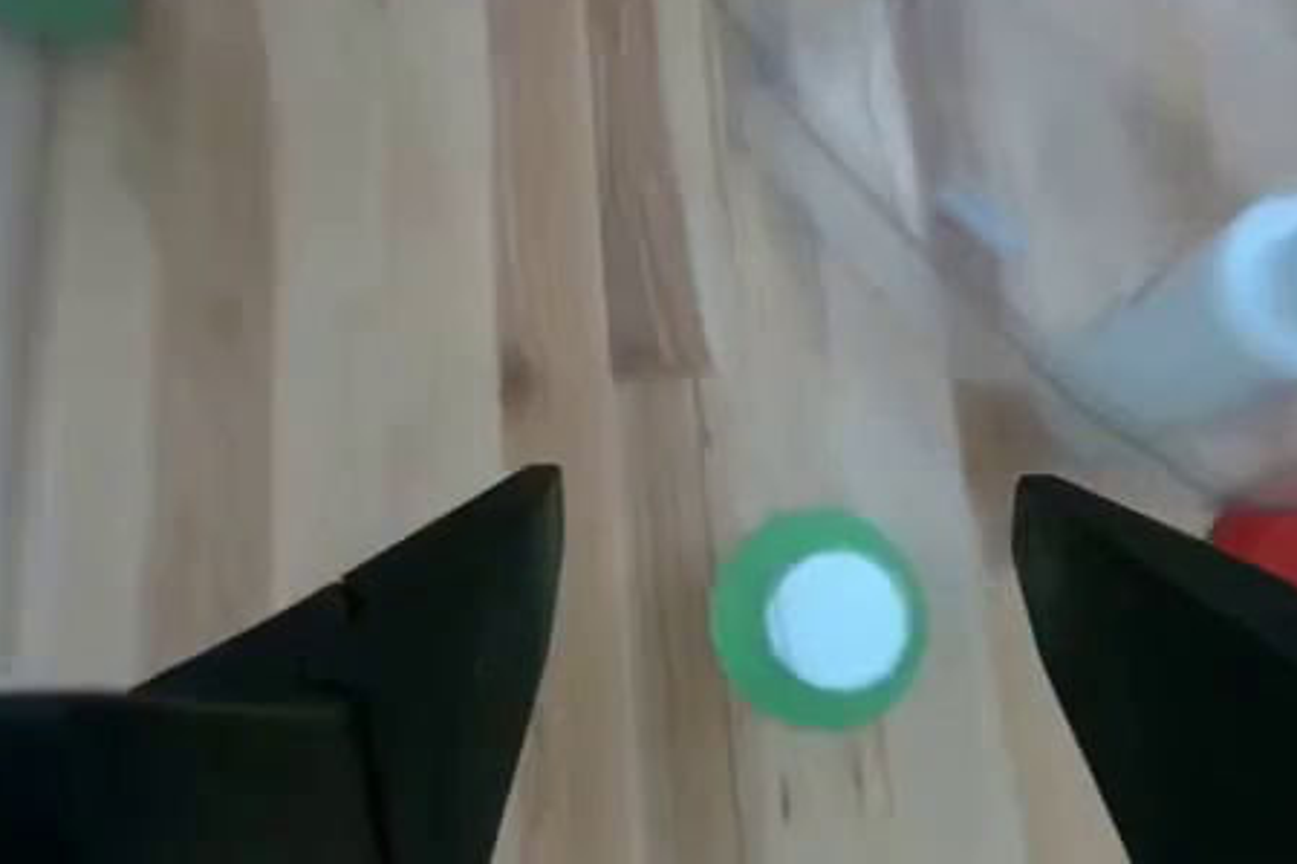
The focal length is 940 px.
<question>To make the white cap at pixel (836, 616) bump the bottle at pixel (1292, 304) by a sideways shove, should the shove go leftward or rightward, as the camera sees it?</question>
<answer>Rightward</answer>
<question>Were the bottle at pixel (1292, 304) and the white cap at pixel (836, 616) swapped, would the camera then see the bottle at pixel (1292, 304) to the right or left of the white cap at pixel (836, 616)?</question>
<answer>Left</answer>
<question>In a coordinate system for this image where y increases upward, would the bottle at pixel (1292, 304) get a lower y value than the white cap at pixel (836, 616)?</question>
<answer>No</answer>
